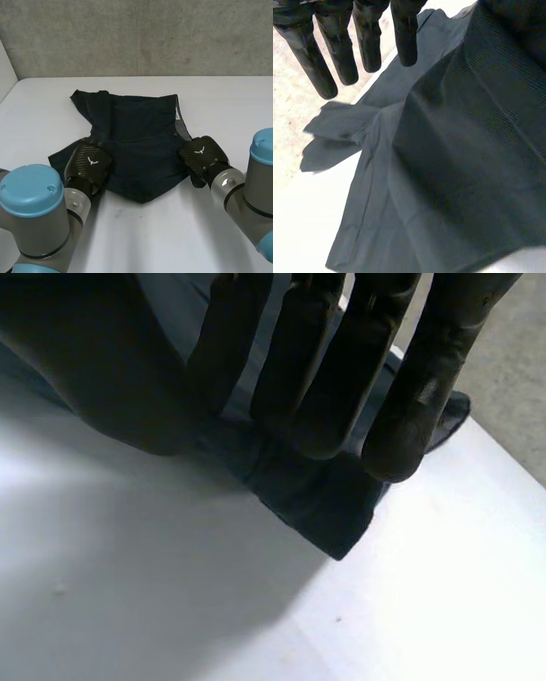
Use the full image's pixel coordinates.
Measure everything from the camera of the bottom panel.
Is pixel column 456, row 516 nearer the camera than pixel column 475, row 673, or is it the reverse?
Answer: pixel column 475, row 673
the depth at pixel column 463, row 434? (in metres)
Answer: 0.544
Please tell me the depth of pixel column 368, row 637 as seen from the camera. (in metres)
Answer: 0.201
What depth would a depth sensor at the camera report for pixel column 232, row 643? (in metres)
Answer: 0.158
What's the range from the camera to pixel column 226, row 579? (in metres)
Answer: 0.176
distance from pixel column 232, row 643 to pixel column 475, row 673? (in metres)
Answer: 0.141
